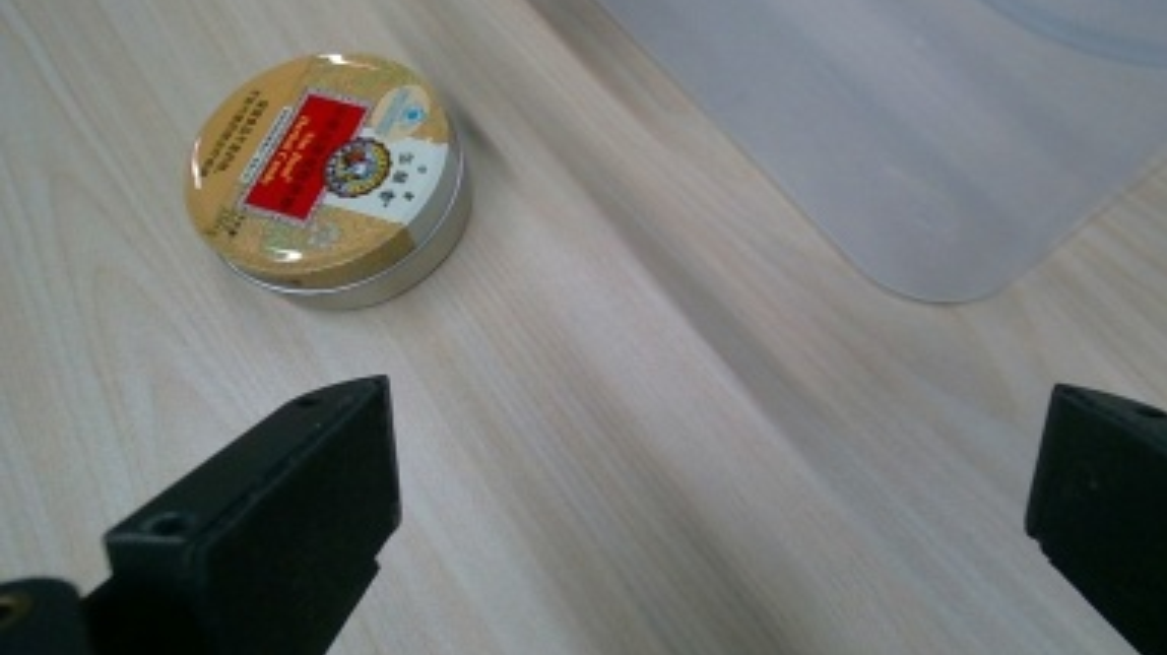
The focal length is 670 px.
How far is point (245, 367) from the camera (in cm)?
17.7
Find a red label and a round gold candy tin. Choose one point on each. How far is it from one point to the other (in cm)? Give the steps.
Red label: pixel (284, 193), depth ≈ 16.9 cm
Round gold candy tin: pixel (330, 190), depth ≈ 16.9 cm
Offset in the image plane ≈ 1.2 cm
Depth offset = 16.9 − 16.9 = 0.0 cm
Straight-line distance = √(offset in the image plane² + depth offset²) = √(1.2² + 0.0²) = 1.2 cm
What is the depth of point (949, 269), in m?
0.181
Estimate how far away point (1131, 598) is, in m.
0.076
